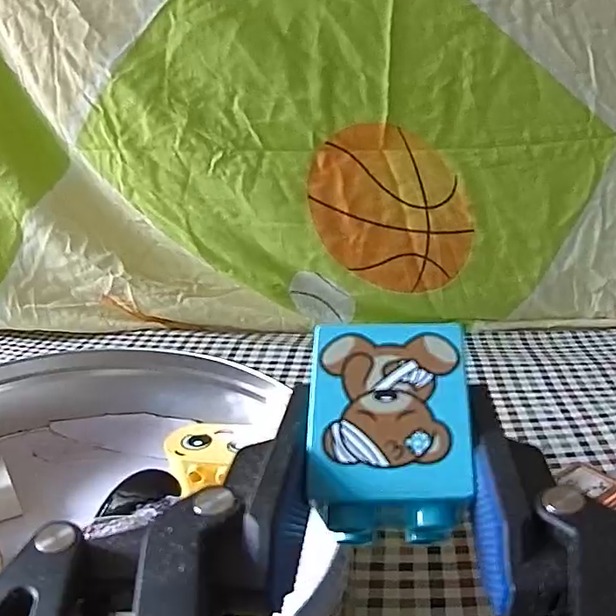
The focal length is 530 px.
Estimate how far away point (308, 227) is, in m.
0.485
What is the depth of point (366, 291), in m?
0.516
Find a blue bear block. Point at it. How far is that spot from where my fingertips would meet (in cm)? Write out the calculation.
Where the fingertips would meet: pixel (387, 404), depth: about 13.1 cm
Blue bear block: pixel (391, 462), depth: about 9.4 cm
Forward = object depth - fingertip depth = 9.4 - 13.1 = -3.7 cm
Right of the fingertips: about 0.1 cm
Down from the fingertips: about 0.2 cm
Total distance = sqrt(forward^2 + right^2 + down^2) = sqrt((-3.7)^2 + 0.1^2 + 0.2^2) = 3.7 cm
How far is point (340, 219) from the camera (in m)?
0.485
